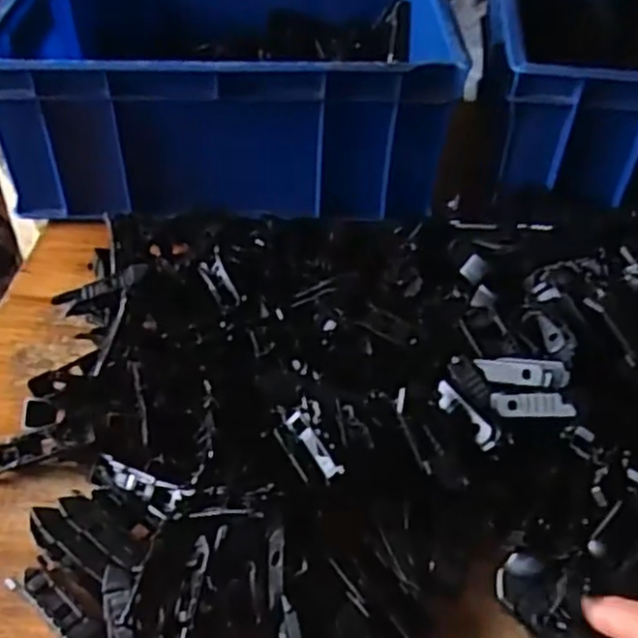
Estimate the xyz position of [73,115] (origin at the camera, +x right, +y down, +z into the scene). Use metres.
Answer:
(-0.171, -0.140, 0.513)

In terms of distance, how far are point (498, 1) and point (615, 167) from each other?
0.171m

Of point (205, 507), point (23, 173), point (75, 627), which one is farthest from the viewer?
point (23, 173)

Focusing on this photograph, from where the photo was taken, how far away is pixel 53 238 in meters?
0.559

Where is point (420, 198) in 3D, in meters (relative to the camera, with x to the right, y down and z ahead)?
(0.076, -0.089, 0.567)

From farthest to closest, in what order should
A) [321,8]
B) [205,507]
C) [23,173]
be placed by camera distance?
[321,8] > [23,173] > [205,507]

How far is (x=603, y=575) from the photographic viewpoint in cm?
35.3

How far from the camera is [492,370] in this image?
39.7 cm

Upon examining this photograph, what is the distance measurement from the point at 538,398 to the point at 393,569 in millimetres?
114

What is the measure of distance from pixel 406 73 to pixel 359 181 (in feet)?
0.287

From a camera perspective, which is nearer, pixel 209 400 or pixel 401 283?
pixel 209 400

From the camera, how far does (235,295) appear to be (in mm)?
477

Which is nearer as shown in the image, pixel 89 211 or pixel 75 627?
pixel 75 627

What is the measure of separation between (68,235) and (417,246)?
26.5cm

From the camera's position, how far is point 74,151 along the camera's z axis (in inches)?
20.96

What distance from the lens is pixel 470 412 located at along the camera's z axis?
15.13 inches

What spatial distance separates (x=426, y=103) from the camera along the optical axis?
1.678ft

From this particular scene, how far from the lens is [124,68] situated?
0.489 metres

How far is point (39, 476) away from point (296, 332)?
170mm

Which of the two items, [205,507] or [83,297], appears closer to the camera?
[205,507]

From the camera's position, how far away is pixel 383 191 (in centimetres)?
56.4

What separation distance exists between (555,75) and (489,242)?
0.112 m

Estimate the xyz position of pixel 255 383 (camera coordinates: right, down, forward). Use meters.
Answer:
(-0.036, 0.036, 0.407)
